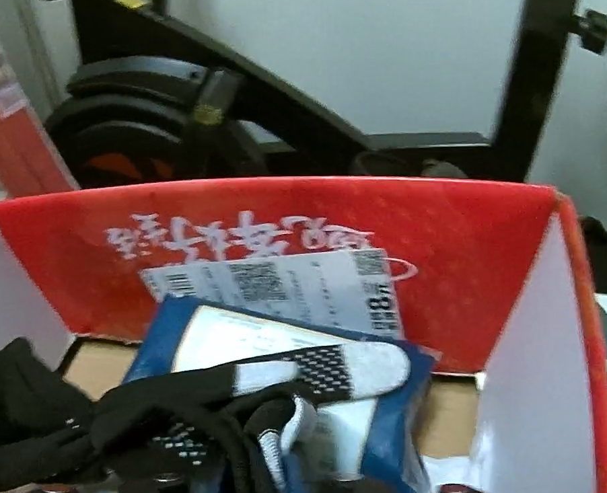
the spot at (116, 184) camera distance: 785 mm
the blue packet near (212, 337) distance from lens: 215 mm
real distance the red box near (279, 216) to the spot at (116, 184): 652 mm
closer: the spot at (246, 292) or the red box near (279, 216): The red box near (279, 216)
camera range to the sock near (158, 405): 155 mm
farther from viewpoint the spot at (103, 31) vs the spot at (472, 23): The spot at (472, 23)
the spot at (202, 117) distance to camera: 649 mm
